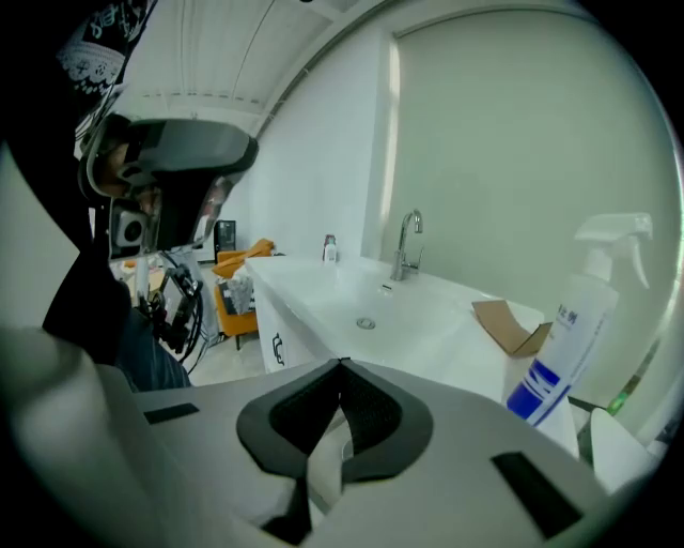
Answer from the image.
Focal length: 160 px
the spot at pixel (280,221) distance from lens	153 cm.
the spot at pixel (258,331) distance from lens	125 cm.
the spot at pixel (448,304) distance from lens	44 cm.
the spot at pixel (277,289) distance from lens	37 cm.
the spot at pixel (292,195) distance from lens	130 cm.
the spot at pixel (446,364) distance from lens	22 cm.
